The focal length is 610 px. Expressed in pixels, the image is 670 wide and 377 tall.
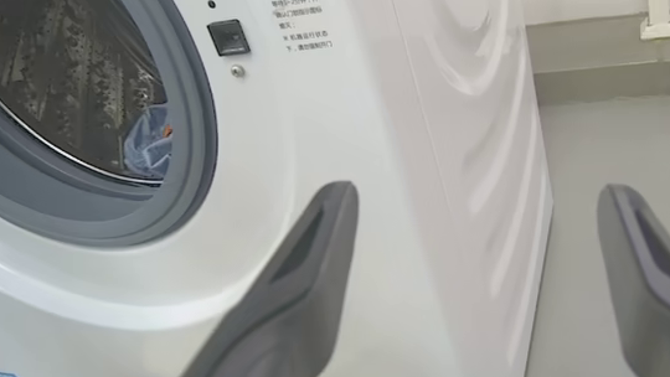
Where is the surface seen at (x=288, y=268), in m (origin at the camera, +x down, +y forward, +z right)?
(0.012, 0.094, -0.006)

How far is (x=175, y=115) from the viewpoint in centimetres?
45.5

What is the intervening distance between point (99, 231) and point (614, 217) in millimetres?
538

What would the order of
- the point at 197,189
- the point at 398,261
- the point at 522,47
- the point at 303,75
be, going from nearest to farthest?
the point at 303,75, the point at 398,261, the point at 197,189, the point at 522,47

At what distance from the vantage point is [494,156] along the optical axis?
1.921 feet

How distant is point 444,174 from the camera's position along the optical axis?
45.4 cm

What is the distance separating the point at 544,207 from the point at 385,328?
0.440 meters

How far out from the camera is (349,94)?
0.369m

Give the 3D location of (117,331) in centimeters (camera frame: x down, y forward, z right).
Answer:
(13.1, 62.0, -19.5)

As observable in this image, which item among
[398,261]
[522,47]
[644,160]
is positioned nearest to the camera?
[398,261]

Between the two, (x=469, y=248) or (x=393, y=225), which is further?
(x=469, y=248)

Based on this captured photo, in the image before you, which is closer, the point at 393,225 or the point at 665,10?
the point at 393,225

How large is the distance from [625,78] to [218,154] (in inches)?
35.65

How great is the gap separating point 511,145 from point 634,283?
59.5 centimetres

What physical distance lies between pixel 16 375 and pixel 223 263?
36.9 centimetres

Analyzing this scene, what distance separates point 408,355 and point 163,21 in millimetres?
301

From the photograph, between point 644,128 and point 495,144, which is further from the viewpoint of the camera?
point 644,128

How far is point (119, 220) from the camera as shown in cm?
55.4

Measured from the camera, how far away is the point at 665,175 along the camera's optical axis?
0.883 meters

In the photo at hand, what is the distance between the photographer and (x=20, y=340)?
0.705 m

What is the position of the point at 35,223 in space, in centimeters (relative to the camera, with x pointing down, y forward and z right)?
(3.0, 60.5, -26.0)

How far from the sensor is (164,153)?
0.627m

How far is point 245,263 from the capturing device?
527 millimetres
